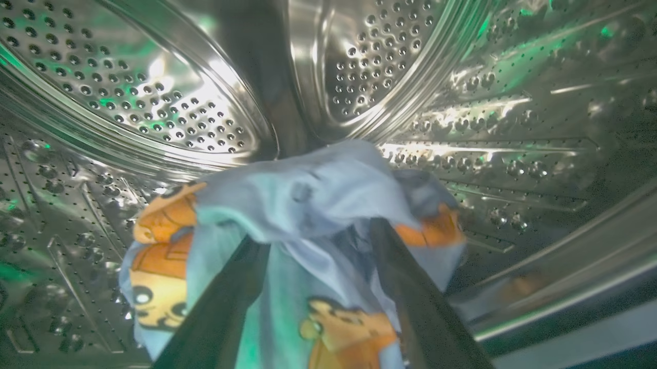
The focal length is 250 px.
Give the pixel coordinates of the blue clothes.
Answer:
(308, 189)

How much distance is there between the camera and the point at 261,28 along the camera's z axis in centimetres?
23.0

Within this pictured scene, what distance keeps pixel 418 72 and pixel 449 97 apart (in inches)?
1.88

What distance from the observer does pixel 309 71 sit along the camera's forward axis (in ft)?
0.905

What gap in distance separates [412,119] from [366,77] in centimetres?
8.0

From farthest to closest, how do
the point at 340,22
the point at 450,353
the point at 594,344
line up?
the point at 340,22, the point at 594,344, the point at 450,353

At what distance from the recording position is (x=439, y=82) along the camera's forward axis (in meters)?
0.294

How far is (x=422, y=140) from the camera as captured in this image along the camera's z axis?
30.3cm

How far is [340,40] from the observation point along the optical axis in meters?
0.259

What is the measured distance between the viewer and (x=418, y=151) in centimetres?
29.9

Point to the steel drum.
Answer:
[154,102]

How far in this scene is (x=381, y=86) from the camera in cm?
30.4

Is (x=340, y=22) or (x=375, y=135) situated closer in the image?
(x=340, y=22)

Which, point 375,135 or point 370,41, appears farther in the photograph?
point 375,135

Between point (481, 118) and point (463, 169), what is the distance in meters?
0.060

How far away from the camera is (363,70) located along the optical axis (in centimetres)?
28.7

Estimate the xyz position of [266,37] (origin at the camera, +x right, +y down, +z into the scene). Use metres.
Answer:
(-0.060, -0.155, 0.237)

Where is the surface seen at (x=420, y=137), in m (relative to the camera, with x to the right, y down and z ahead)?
(0.113, -0.074, 0.307)
